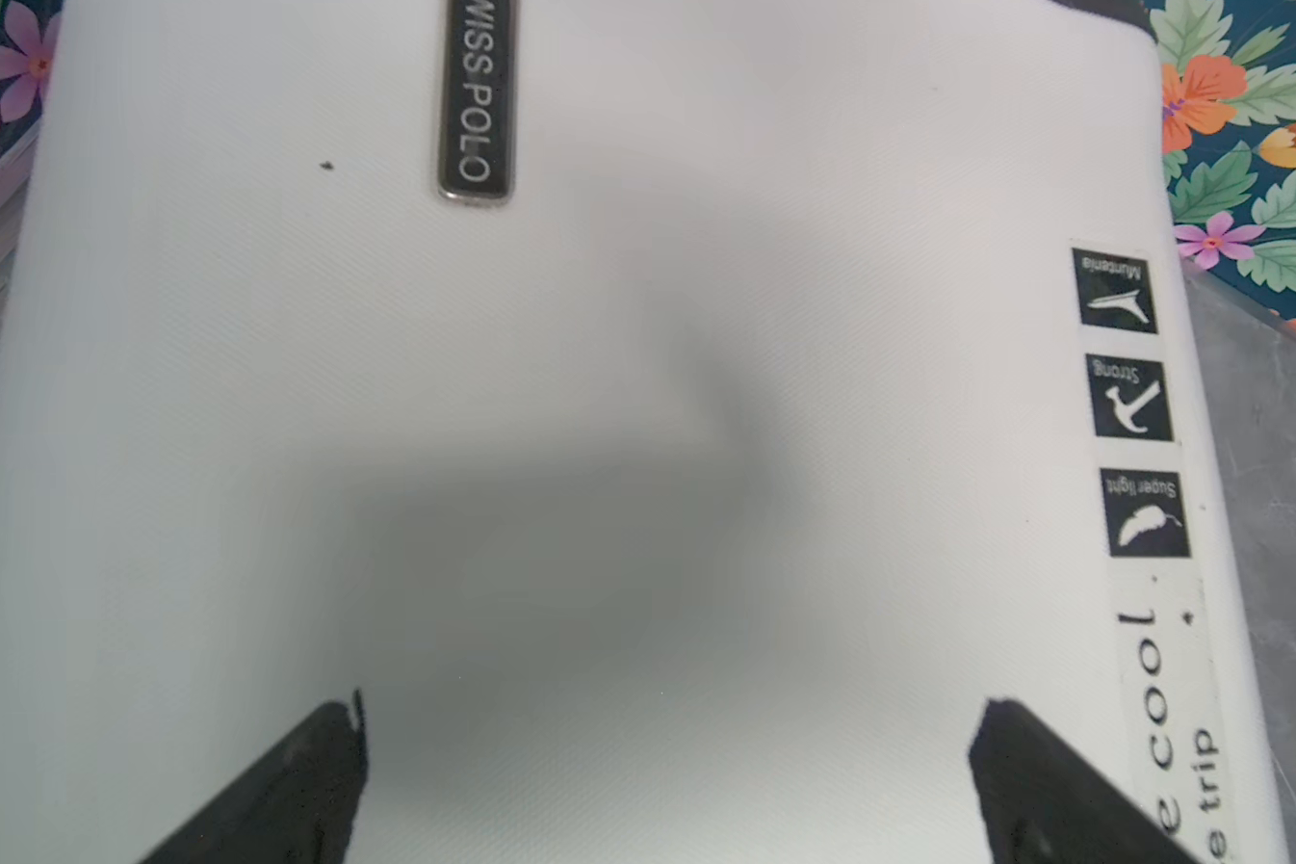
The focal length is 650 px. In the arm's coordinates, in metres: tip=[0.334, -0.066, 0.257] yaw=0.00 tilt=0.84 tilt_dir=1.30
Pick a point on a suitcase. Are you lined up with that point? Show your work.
Suitcase: pixel (601, 379)
Going straight down, the gripper lands at: (611, 701)
Gap right in the picture ≈ -0.006 m
Gap up in the picture ≈ 0.064 m
Picture right, in the arm's axes = (cos(yaw), sin(yaw)) = (cos(0.00), sin(0.00)) = (1.000, 0.000)
Picture up, in the arm's axes = (-sin(yaw), cos(yaw)) = (0.000, 1.000)
Move = gap right · picture right + gap up · picture up = -0.006 · (1.000, 0.000) + 0.064 · (0.000, 1.000) = (-0.006, 0.064) m
New position = tip + move = (0.334, -0.066) + (-0.006, 0.064) = (0.328, -0.002) m
Length of the move = √((-0.006)² + 0.064²) = 0.064 m
Lined up (within 0.02 m)? 0.064 ≥ 0.02, so no
